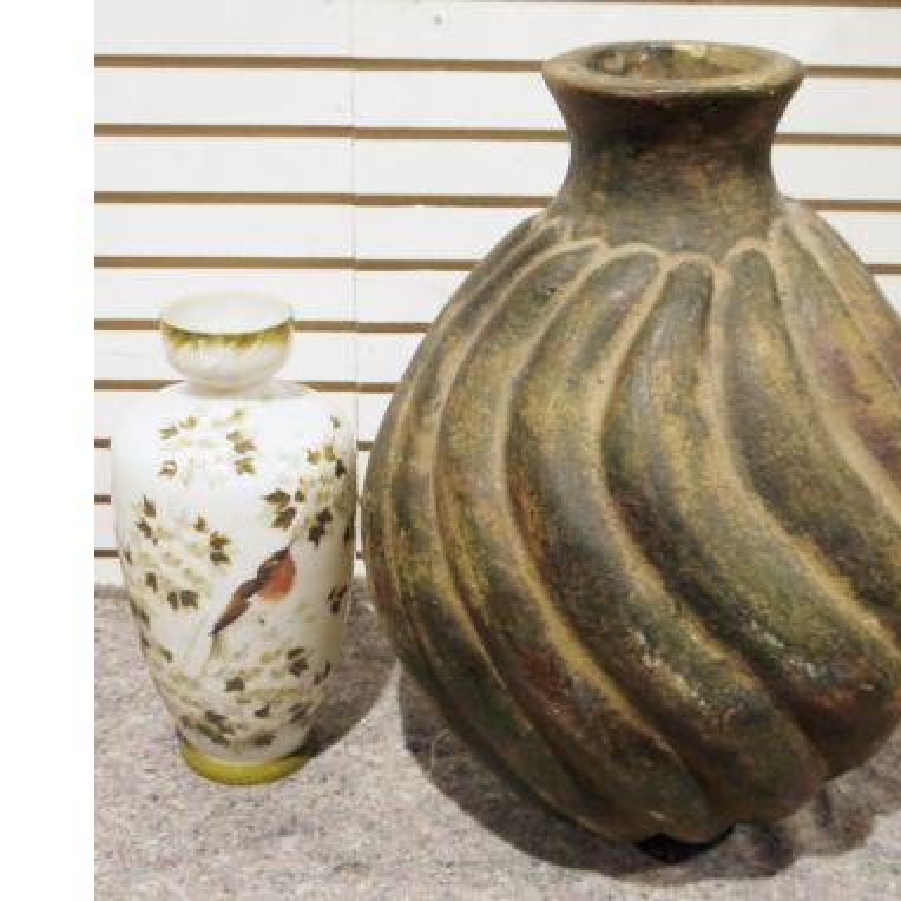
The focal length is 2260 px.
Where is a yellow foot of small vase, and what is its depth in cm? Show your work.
Pixel: (241, 767)
Opposite edges: (185, 760), (298, 767)
Apparent size = √((298 - 185)² + (767 - 760)²) = 113 px
Real size ≈ 8.6 cm
Distance = focal length · real size / apparent size = 2260 · 8.6 / 113 = 172.0 cm
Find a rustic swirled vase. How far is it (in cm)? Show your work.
Pixel: (668, 477)
Opposite edges: (668, 45), (675, 838)
Apparent size = √((675 - 668)² + (838 - 45)²) = 793 px
Real size ≈ 51.4 cm
Distance = focal length · real size / apparent size = 2260 · 51.4 / 793 = 146.5 cm
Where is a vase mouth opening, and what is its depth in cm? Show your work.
Pixel: (675, 69)
Opposite edges: (543, 67), (803, 71)
Apparent size = √((803 - 543)² + (71 - 67)²) = 260 px
Real size ≈ 17.7 cm
Distance = focal length · real size / apparent size = 2260 · 17.7 / 260 = 153.9 cm
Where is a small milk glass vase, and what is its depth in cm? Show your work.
Pixel: (234, 536)
Opposite edges: (225, 296), (248, 781)
Apparent size = √((248 - 225)² + (781 - 296)²) = 486 px
Real size ≈ 34.9 cm
Distance = focal length · real size / apparent size = 2260 · 34.9 / 486 = 162.3 cm
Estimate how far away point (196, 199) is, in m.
1.918
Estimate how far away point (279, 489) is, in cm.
160.3
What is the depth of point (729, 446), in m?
1.441
